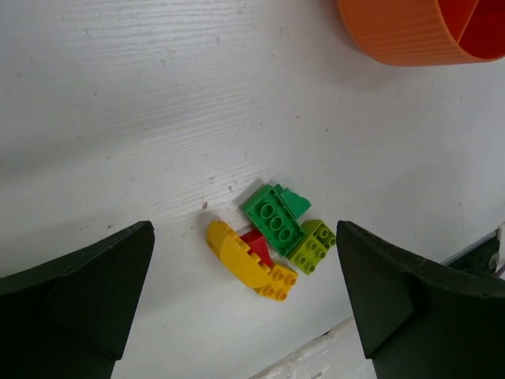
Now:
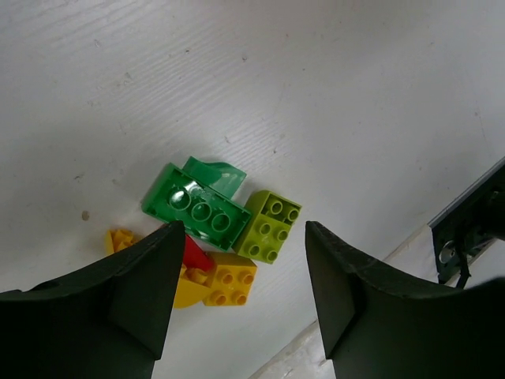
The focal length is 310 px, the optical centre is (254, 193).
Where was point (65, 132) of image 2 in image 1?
[216, 148]
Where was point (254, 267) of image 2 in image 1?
[296, 274]
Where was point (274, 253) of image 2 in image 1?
[313, 267]
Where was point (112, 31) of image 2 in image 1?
[262, 96]
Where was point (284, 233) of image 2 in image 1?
[323, 253]
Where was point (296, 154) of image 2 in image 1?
[339, 200]
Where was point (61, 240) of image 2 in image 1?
[185, 218]
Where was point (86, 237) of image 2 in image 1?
[199, 221]
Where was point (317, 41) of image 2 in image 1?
[370, 129]
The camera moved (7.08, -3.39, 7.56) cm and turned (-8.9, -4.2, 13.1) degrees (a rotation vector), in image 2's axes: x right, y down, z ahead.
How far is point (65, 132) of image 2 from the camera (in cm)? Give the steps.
In image 1: (216, 148)
Lens distortion: small
Corrected for the turn = (216, 148) rotated by (8.9, 4.2, -13.1) degrees = (223, 106)
Shift in x = 223 − 65 = 158 px
Pixels from centre = 223 − 254 = -31 px
Depth = (focal length × move right − pixels from centre × move ahead) / shift = (310 × 7.08 − (-31) × 7.56) / 158 = (2194.8 − (-234.36)) / 158 = 2429.16 / 158 = 15.4 cm
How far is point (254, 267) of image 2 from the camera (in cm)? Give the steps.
In image 1: (296, 274)
Lens distortion: small
Corrected for the turn = (296, 274) rotated by (8.9, 4.2, -13.1) degrees = (330, 211)
Shift in x = 330 − 254 = 76 px
Pixels from centre = 330 − 254 = 76 px
Depth = (focal length × move right − pixels from centre × move ahead) / shift = (310 × 7.08 − 76 × 7.56) / 76 = (2194.8 − 574.56) / 76 = 1620.24 / 76 = 21.3 cm
